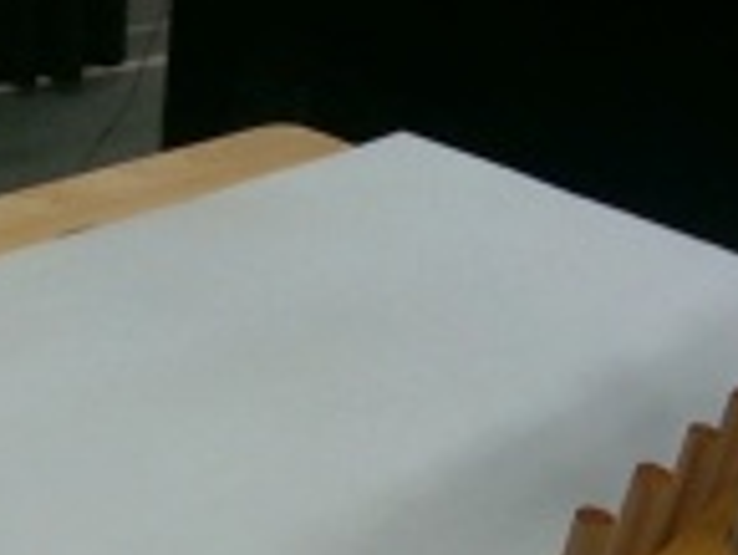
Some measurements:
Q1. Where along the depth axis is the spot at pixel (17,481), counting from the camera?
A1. 37 centimeters

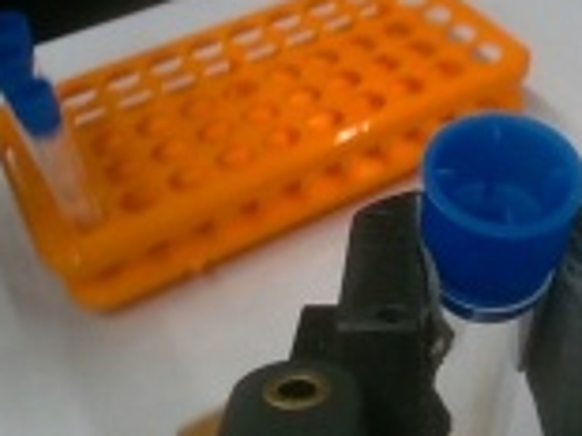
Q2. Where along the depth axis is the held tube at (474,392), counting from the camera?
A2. 9 centimeters

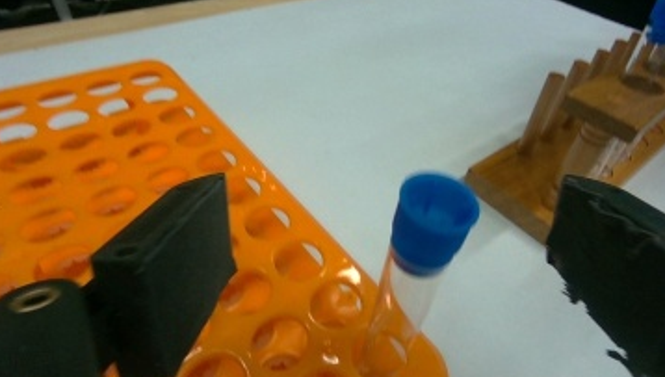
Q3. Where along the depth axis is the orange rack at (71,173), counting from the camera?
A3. 18 centimeters

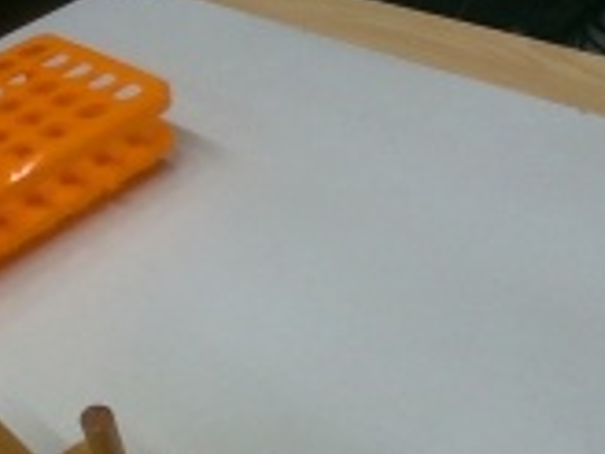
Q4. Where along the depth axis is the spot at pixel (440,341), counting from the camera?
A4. 33 centimeters

